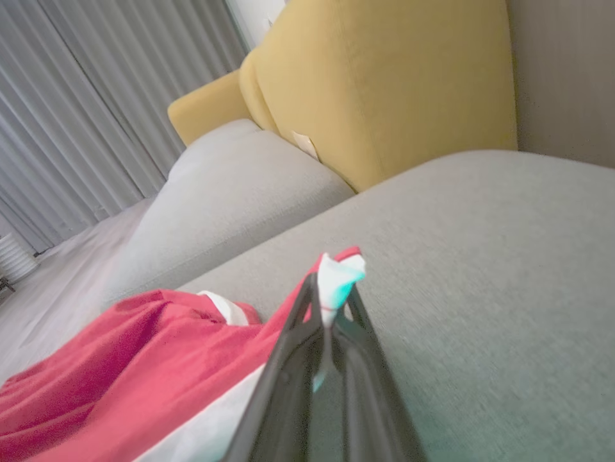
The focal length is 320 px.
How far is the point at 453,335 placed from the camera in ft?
0.596

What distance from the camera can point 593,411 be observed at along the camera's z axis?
12.5 cm

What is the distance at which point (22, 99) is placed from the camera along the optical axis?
3.034m

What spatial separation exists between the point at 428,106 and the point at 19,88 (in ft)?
12.845

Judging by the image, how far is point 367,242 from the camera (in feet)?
0.996

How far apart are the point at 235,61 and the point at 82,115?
5.131 feet

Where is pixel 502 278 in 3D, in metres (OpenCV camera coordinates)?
(0.132, 0.032, 0.204)

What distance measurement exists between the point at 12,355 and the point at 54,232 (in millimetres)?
2462

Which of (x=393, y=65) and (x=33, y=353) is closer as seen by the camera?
(x=393, y=65)

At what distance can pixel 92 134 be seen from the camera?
3.262m

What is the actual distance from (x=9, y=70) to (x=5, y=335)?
253.8cm

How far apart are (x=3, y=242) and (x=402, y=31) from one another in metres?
3.532

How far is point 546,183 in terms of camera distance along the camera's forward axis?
0.284 meters

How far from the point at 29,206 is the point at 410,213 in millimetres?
4239

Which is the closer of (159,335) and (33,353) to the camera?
(159,335)

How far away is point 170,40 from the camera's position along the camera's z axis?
10.386ft

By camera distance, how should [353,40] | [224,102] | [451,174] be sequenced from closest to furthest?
[451,174], [353,40], [224,102]

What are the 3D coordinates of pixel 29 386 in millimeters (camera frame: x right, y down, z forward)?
(-180, 100, 199)

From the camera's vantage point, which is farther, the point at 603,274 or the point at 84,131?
the point at 84,131

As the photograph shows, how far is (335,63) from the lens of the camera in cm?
50.6

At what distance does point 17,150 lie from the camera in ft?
10.362

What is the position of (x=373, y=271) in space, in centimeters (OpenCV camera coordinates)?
(5.6, 3.4, 26.1)

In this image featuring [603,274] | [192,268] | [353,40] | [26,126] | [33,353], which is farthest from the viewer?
[26,126]
